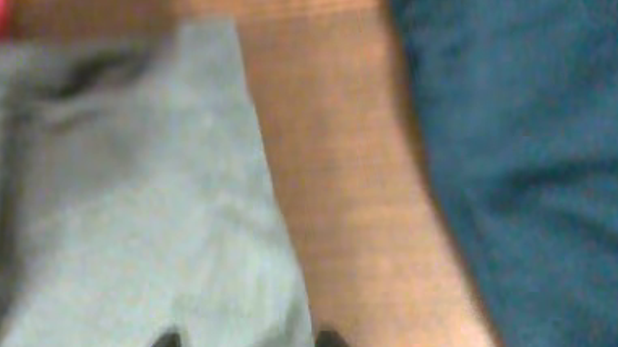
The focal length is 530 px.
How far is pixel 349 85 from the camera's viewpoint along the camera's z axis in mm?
185

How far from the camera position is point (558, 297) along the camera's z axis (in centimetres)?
19.8

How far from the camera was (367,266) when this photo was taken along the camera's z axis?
19.6 centimetres

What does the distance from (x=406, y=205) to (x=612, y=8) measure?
9.2 centimetres

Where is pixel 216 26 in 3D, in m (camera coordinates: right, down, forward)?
(-0.027, -0.042, 0.150)

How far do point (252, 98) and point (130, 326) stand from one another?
8.7 cm

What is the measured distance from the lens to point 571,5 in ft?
0.593

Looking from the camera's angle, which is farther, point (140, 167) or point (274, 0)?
point (274, 0)

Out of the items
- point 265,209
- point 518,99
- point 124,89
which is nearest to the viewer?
point 124,89

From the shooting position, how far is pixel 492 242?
0.638 ft

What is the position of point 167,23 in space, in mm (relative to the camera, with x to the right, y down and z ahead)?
(-50, -53, 180)

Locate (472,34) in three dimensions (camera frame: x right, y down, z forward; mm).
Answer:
(54, -46, 182)

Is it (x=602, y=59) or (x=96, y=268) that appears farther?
(x=602, y=59)

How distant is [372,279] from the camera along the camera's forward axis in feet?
0.646

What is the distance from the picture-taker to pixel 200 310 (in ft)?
0.554

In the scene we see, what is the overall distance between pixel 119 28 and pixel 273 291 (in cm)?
10.6

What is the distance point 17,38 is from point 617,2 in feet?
0.674

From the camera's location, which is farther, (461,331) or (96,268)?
(461,331)

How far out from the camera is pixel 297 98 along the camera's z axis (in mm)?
185

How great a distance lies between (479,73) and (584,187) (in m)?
0.054

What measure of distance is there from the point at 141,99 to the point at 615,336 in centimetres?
18.5

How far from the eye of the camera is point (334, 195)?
0.628 feet

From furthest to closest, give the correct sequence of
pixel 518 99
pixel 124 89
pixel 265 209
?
pixel 518 99
pixel 265 209
pixel 124 89
